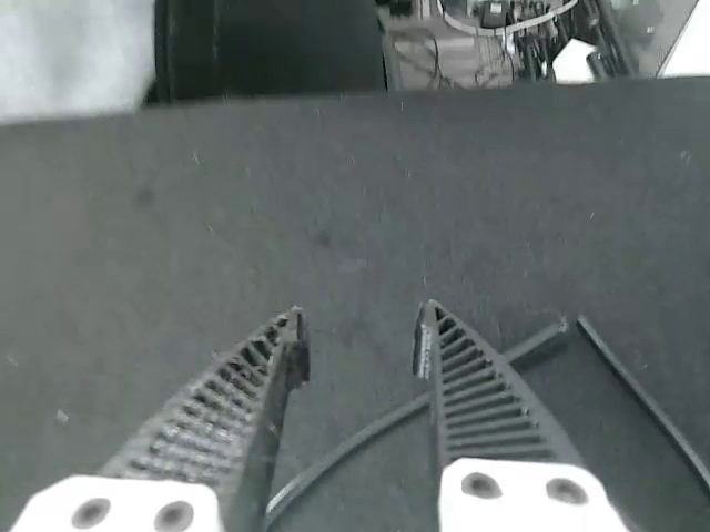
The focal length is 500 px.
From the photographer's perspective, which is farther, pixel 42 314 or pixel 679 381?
pixel 42 314

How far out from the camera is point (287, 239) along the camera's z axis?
0.23 m

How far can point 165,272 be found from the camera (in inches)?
8.97

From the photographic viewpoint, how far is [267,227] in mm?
233

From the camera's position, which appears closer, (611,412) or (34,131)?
(611,412)

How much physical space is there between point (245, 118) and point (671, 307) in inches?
8.52

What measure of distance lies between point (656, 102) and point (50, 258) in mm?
296

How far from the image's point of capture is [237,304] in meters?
0.21

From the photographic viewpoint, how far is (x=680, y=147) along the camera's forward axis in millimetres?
223

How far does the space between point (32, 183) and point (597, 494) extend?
294 millimetres

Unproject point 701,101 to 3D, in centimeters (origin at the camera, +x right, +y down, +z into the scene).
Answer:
(16.3, -7.3, 23.3)

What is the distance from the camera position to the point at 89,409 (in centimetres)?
20.0

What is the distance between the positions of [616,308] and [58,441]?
0.22 m

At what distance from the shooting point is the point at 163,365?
205 mm

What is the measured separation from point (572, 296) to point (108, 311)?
0.20 metres

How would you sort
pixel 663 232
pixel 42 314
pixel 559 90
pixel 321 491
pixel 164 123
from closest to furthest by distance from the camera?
pixel 321 491 < pixel 663 232 < pixel 42 314 < pixel 559 90 < pixel 164 123

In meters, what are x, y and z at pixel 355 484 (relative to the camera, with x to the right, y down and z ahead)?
(0.002, 0.077, 0.173)

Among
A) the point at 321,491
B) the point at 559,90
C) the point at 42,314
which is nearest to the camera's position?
the point at 321,491

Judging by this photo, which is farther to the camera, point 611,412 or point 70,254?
point 70,254

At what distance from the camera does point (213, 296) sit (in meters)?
0.22

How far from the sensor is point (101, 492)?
0.08 meters

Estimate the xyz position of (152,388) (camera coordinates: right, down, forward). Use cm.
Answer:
(-7.8, 5.1, 20.1)

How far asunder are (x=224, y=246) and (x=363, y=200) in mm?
67
